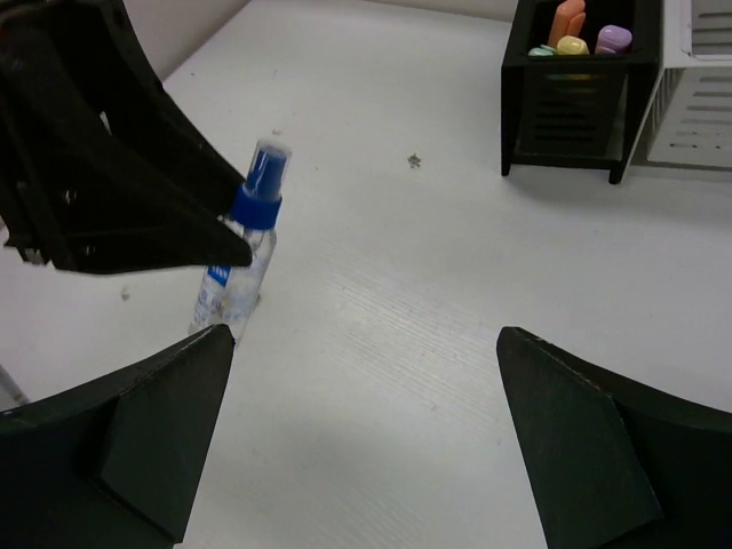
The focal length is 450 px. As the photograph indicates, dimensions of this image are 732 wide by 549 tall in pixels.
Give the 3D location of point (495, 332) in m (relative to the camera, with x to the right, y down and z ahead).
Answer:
(0.112, 0.050, 0.375)

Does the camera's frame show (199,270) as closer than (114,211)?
No

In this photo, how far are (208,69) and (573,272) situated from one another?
24.85 inches

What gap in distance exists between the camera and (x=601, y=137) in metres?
0.393

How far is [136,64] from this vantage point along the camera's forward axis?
20.0 centimetres

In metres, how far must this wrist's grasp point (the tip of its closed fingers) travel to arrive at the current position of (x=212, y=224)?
0.096

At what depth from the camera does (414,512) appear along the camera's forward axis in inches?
12.64

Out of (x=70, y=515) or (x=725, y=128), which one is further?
(x=725, y=128)

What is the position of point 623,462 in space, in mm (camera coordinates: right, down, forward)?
(45, 32, 76)

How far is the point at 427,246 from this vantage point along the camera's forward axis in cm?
43.6

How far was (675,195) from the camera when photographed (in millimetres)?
399

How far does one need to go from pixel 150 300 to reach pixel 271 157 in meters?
0.354

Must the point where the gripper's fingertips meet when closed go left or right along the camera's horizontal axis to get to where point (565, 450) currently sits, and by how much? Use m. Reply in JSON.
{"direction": "right", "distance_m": 0.045}

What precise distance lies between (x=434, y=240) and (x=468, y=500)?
227mm

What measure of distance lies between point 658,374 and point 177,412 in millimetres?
343

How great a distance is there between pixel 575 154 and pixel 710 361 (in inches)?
8.15

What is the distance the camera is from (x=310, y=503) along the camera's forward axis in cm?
34.2

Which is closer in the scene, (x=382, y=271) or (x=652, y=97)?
(x=652, y=97)

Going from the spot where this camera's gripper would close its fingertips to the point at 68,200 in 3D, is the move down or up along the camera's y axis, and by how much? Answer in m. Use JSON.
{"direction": "up", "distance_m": 0.051}

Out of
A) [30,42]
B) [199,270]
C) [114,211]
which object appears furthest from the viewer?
[199,270]

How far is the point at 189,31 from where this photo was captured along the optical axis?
0.758 m

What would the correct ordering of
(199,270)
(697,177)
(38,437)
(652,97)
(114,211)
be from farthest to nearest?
(199,270) → (697,177) → (652,97) → (114,211) → (38,437)

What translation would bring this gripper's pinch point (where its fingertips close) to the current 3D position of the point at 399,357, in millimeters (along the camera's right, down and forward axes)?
(32, 51, 236)

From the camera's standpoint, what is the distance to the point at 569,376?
0.318 ft

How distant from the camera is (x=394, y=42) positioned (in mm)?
626

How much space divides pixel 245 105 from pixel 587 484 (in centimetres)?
64.9

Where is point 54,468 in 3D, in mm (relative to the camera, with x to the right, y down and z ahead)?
(-46, 29, 67)
